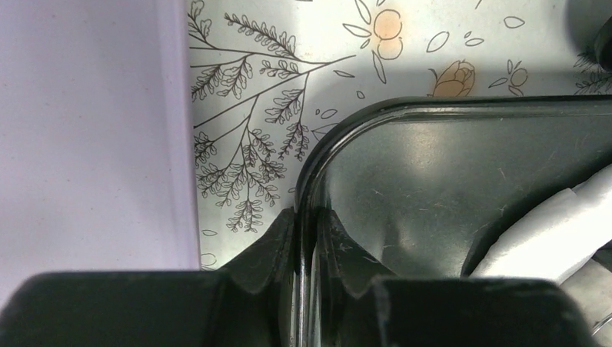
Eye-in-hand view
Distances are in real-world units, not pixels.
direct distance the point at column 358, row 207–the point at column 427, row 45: 7.5 cm
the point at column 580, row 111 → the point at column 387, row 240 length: 10.6 cm
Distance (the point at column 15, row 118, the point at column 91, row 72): 3.1 cm
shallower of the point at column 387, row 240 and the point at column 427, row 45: the point at column 427, row 45
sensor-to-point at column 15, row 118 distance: 11.1 cm
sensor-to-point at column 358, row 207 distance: 15.5 cm
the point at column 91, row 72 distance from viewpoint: 10.7 cm
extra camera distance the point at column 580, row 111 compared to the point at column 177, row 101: 2.9 cm
